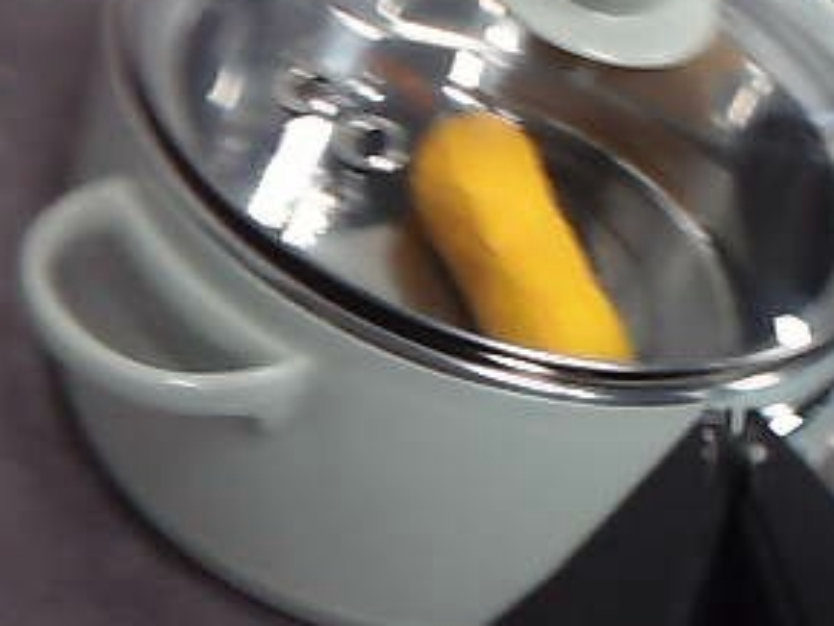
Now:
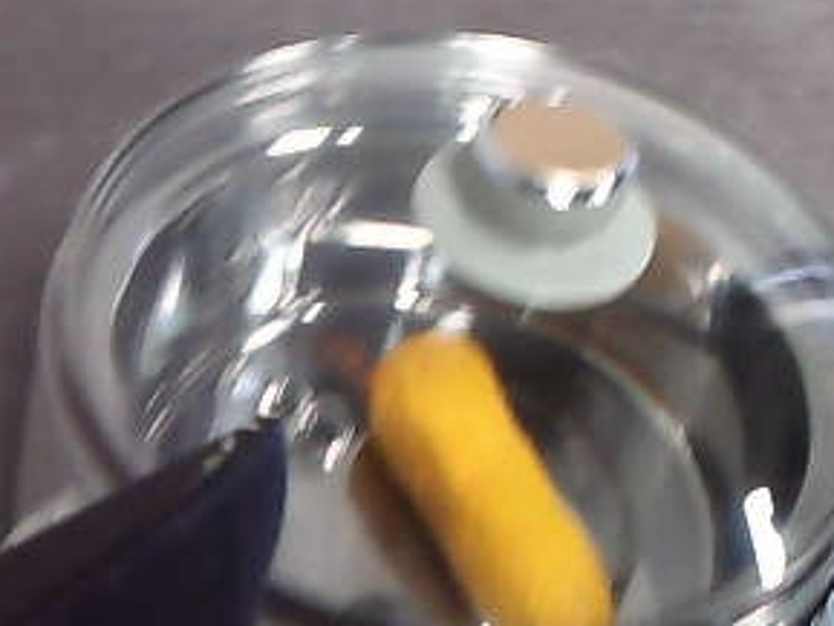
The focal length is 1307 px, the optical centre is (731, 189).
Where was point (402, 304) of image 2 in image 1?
[450, 92]
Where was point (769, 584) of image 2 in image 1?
[790, 349]
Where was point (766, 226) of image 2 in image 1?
[818, 47]
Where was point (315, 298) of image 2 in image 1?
[371, 64]
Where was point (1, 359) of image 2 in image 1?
[61, 108]
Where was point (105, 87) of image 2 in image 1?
out of view
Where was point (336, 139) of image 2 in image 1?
out of view
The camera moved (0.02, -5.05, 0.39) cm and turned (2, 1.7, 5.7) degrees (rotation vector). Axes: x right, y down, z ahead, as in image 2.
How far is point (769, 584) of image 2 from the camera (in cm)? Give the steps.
In image 1: (790, 349)
Lens distortion: small
Without the rotation = (790, 349) rotated by (-2, -1.7, -5.7) degrees = (769, 390)
Disparity in y = 390 - 584 = -194 px
Pixels from centre = 390 - 189 = 201 px
Depth = (focal length · move down - pixels from centre · move ahead) / disparity = (1307 · (-5.05) - 201 · 0.39) / (-194) = (-6600.35 - 78.39) / (-194) = -6678.74 / (-194) = 34.4 cm
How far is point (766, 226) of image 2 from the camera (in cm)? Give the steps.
In image 1: (818, 47)
Lens distortion: small
Without the rotation = (818, 47) rotated by (-2, -1.7, -5.7) degrees = (767, 87)
Disparity in y = 87 - 226 = -139 px
Pixels from centre = 87 - 189 = -102 px
Depth = (focal length · move down - pixels from centre · move ahead) / disparity = (1307 · (-5.05) - (-102) · 0.39) / (-139) = (-6600.35 - (-39.78)) / (-139) = -6560.57 / (-139) = 47.2 cm
